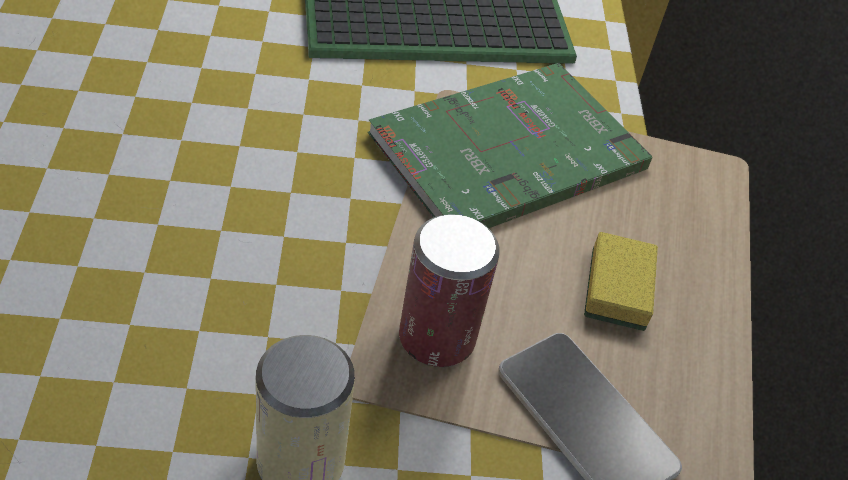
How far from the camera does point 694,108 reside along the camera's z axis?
1916mm

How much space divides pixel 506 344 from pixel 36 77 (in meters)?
0.55

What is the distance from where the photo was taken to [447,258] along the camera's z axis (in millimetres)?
738

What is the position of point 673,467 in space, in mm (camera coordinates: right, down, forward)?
(195, 178, 772)

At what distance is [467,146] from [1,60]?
48.6cm

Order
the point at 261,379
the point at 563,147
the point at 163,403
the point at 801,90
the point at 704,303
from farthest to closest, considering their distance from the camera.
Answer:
the point at 801,90 > the point at 563,147 > the point at 704,303 > the point at 163,403 > the point at 261,379

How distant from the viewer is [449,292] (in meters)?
0.74

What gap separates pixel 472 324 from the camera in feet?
2.57

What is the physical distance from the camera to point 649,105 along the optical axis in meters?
2.22

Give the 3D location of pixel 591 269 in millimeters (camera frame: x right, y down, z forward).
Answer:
(153, 27, 900)

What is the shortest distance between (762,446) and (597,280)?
2.441ft

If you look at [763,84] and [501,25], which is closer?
[501,25]

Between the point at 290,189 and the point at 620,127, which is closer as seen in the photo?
the point at 290,189

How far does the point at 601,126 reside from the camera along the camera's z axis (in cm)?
102.6

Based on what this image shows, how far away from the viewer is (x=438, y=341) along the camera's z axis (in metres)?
0.79

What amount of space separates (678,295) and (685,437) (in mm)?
151

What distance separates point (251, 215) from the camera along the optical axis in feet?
2.99
